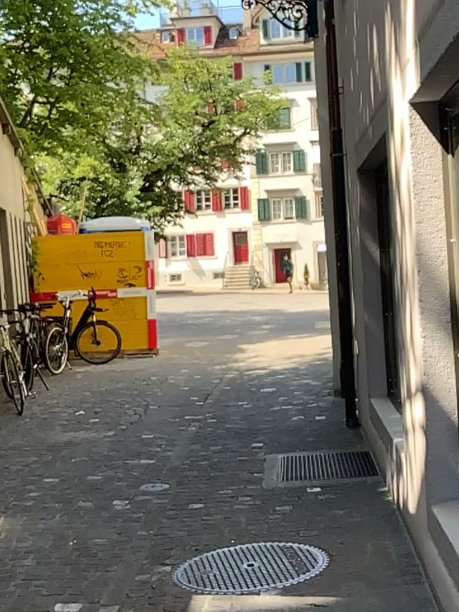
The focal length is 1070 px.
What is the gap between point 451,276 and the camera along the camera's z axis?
494cm

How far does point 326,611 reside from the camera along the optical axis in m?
4.38

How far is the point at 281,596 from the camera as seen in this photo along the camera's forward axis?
4.61 m

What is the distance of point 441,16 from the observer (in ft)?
10.6
